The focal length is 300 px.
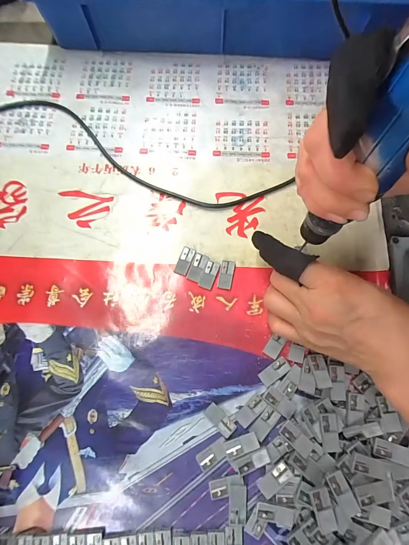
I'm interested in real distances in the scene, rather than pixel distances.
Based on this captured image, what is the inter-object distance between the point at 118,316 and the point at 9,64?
0.35 metres

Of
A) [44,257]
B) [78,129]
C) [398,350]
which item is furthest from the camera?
[78,129]

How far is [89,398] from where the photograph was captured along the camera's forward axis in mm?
266

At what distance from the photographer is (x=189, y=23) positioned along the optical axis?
32.7 cm

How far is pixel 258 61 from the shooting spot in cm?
36.6

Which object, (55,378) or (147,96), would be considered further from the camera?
(147,96)

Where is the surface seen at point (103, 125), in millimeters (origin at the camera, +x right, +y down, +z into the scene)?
(-116, -169, 346)

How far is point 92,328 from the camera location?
0.926ft

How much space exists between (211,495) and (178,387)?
8.5cm

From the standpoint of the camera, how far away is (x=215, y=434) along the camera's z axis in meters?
0.26

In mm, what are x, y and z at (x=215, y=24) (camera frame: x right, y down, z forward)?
(12, -267, 326)

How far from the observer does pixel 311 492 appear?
22.4 cm

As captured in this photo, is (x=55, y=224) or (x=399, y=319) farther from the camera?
(x=55, y=224)

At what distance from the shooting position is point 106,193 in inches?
12.65

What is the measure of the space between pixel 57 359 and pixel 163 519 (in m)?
0.16

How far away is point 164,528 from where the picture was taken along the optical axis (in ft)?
0.78

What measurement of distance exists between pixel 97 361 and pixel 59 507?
0.11 metres

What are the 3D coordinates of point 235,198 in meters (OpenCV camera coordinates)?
(0.033, -0.077, 0.316)

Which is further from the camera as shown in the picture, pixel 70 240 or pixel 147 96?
pixel 147 96

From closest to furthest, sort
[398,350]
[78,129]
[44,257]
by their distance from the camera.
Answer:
1. [398,350]
2. [44,257]
3. [78,129]

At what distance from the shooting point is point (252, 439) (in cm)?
24.9

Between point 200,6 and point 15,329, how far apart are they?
0.36m

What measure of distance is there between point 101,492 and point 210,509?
0.292 feet
